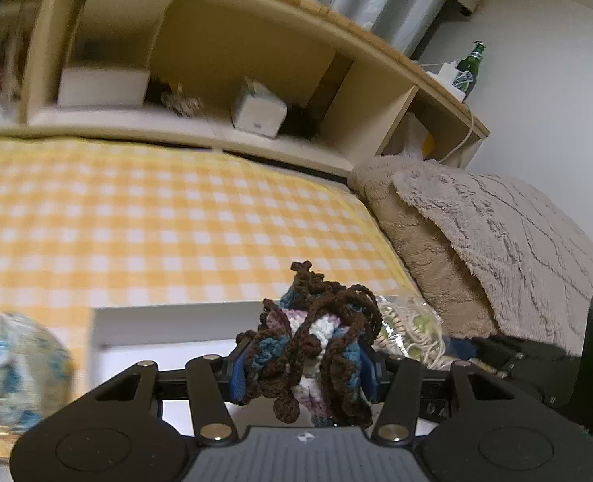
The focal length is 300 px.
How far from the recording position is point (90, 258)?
245mm

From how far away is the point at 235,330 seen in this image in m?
0.25

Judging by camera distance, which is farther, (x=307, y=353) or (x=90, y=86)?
(x=90, y=86)

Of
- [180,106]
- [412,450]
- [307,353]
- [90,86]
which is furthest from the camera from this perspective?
[180,106]

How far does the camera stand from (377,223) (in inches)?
22.57

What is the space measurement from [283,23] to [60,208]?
1.865 ft

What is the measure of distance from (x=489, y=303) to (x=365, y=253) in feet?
0.70

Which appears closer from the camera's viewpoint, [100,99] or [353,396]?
[353,396]

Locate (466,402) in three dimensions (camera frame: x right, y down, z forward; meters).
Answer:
(0.046, 0.042, 0.062)

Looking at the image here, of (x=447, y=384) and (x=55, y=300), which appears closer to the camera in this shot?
(x=447, y=384)

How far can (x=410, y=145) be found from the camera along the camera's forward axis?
30.27 inches

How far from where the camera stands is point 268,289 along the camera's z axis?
1.059 feet

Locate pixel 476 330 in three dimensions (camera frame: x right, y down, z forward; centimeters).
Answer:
(27.3, 12.9, 38.1)

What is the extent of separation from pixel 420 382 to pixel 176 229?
12.20 inches

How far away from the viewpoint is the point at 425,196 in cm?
47.7

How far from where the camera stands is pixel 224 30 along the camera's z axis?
1.772ft

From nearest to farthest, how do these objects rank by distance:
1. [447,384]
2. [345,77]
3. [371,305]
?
[447,384] < [371,305] < [345,77]

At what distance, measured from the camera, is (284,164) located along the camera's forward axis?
605mm

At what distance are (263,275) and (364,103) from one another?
54.3cm

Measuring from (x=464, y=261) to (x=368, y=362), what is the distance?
0.38 meters

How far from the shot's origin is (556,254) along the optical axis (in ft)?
1.18

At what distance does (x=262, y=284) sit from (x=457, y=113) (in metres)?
0.65

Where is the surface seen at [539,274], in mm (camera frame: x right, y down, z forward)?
(368, 38, 344)
